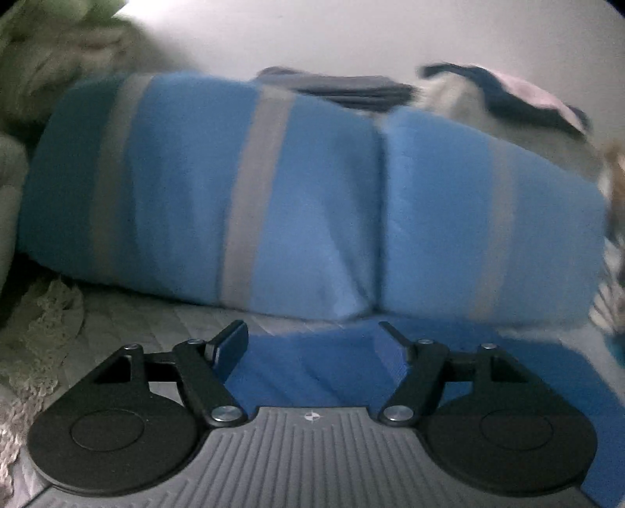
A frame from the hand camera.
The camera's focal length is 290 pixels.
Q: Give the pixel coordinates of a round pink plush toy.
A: Round pink plush toy not found.
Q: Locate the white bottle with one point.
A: Not in this picture.
Q: Where in the image can you see the grey quilted bed cover?
A: (156,321)
